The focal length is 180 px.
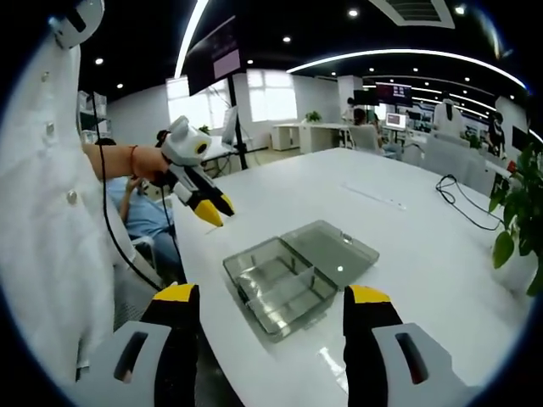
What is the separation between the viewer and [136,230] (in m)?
0.825

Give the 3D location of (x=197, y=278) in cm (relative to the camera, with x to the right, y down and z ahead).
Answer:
(-14.8, 14.0, 31.3)

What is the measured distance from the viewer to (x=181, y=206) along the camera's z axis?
619mm

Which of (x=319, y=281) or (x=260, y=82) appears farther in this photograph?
(x=260, y=82)

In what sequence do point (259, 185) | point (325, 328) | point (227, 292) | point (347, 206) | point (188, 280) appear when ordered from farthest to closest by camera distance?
point (259, 185), point (347, 206), point (188, 280), point (227, 292), point (325, 328)

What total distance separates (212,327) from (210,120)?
5.162m

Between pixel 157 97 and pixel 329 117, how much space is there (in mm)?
5853

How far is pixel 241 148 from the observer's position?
1059mm

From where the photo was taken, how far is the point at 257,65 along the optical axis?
14.047 ft

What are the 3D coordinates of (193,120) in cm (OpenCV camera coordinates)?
(-216.3, -237.5, 415.8)

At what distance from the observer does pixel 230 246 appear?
396 mm

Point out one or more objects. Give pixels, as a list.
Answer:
- box (297, 271)

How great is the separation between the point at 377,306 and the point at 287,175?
27.66 inches

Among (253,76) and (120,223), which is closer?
(120,223)

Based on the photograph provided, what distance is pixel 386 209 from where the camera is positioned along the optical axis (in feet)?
1.469

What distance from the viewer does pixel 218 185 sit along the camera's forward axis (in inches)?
30.33

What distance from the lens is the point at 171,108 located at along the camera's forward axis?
12.412 ft

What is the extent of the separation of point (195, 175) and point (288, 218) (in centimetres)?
26.2
